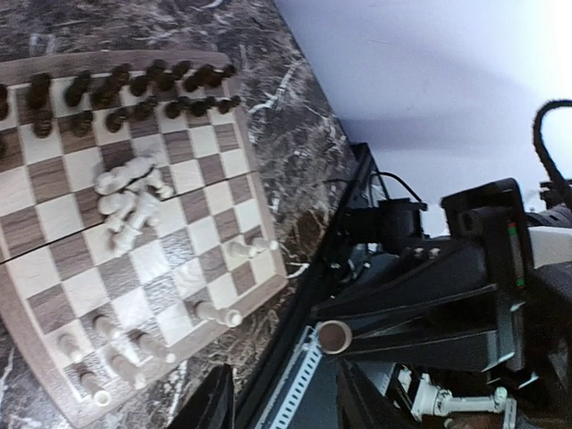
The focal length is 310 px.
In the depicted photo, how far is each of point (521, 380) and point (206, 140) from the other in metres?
0.309

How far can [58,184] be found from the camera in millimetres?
183

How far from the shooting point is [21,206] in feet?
0.526

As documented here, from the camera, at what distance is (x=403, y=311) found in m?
0.119

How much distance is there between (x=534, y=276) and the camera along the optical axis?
0.104 m

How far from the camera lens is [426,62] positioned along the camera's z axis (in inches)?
18.26

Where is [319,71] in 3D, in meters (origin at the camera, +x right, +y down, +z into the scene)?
(0.084, -0.291, 0.571)

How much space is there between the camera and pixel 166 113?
0.257 meters

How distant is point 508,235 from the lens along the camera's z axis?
0.348 feet

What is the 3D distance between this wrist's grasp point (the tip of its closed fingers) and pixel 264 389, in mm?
321

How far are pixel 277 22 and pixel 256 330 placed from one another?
0.469 metres

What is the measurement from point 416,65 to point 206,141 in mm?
425

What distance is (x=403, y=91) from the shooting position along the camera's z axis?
1.727 ft

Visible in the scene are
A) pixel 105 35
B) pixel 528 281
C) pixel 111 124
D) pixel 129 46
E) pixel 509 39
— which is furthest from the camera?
pixel 509 39

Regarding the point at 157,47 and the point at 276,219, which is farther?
the point at 276,219

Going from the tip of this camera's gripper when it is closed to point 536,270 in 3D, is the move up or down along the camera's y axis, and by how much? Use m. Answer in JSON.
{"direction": "up", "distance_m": 0.029}

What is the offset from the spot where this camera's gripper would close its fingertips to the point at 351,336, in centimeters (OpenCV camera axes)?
(3.0, 0.0, 3.5)

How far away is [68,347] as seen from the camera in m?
0.172

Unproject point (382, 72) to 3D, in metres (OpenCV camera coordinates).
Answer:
(0.200, -0.273, 0.518)

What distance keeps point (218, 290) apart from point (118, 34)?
0.278 metres

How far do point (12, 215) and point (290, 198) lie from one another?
34.0 centimetres

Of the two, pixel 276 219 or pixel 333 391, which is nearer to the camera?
pixel 276 219

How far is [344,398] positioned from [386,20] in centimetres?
56.5

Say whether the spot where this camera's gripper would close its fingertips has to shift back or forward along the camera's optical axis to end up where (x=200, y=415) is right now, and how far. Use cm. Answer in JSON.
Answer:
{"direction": "back", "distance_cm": 3.0}

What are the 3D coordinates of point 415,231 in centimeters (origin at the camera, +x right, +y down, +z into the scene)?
(20.5, 2.2, 42.9)

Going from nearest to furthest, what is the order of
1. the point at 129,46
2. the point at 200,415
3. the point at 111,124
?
the point at 200,415 → the point at 111,124 → the point at 129,46
